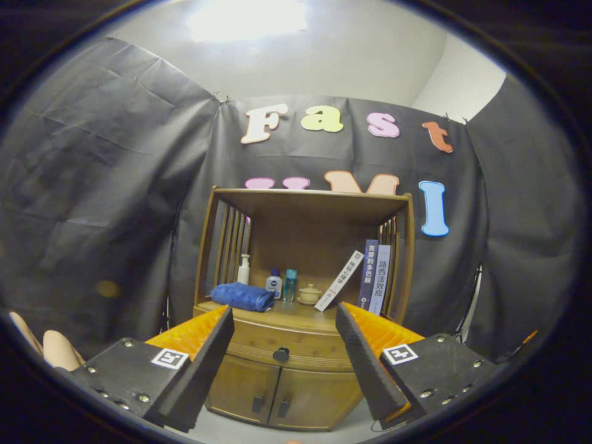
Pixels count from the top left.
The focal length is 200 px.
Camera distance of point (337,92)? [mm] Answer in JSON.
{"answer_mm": 1214}
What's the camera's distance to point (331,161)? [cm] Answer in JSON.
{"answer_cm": 96.7}
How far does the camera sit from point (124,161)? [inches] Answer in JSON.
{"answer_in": 22.2}
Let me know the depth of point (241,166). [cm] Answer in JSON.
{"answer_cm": 103.2}
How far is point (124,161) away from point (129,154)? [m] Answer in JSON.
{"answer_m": 0.049}
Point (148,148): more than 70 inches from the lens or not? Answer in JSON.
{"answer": false}
